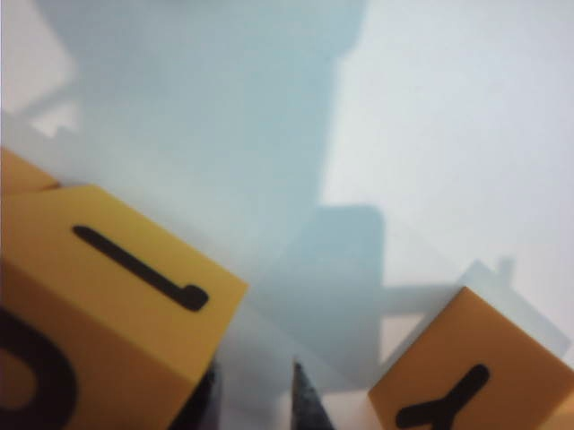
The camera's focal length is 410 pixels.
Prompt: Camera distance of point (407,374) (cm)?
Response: It's 13.6 centimetres away.

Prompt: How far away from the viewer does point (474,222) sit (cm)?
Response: About 13.2 centimetres.

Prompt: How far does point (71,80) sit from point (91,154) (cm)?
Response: I'd say 2.0 centimetres.

